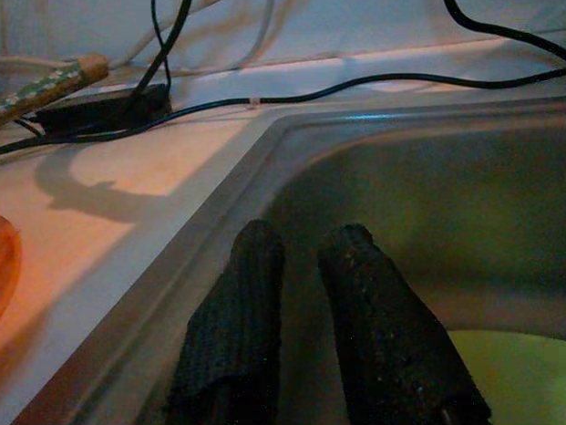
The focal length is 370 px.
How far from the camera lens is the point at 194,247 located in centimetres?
17.1

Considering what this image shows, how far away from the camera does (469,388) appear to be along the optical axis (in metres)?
0.055

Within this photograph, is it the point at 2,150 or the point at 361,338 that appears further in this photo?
the point at 2,150

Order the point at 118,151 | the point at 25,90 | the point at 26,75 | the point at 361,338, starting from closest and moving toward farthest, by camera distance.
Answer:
the point at 361,338
the point at 25,90
the point at 118,151
the point at 26,75

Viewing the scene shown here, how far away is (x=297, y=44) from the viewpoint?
13.70 inches

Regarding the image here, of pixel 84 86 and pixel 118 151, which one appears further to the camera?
pixel 118 151

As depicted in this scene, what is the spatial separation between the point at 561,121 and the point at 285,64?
0.235 meters

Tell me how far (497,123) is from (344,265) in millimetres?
234

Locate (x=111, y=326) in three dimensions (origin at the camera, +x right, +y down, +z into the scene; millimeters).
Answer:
(-62, 41, 131)

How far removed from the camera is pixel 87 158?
1.048ft

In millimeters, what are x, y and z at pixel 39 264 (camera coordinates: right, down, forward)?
(-121, 26, 179)

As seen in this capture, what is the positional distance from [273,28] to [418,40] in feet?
0.438

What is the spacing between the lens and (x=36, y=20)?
39.8 cm

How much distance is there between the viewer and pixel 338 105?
1.091ft

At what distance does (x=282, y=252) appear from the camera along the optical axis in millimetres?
96

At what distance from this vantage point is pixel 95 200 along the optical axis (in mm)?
239

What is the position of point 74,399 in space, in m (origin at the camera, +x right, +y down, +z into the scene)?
(-0.062, 0.056, 0.107)

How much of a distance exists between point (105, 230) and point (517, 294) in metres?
0.321

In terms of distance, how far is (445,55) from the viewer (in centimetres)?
31.4

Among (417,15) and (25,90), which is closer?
(25,90)

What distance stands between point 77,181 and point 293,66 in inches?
8.69

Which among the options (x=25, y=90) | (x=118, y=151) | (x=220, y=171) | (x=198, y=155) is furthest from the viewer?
(x=118, y=151)

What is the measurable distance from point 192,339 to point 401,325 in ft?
0.121
